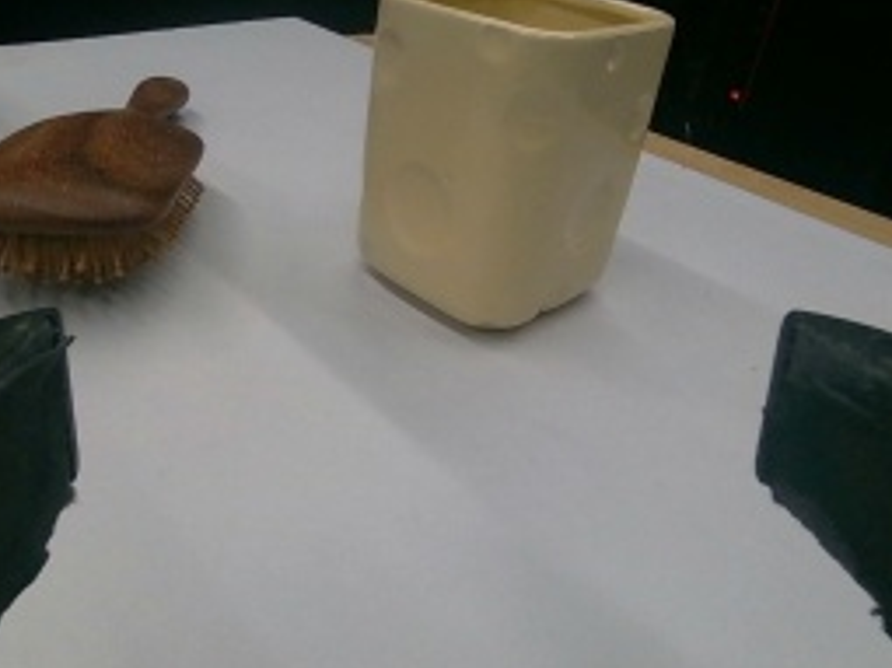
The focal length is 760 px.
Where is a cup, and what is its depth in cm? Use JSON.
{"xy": [508, 141], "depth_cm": 23.2}
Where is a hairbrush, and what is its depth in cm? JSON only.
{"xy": [78, 176], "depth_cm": 25.0}
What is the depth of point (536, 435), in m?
0.234
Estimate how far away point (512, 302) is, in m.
0.264
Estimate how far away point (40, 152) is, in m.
0.269
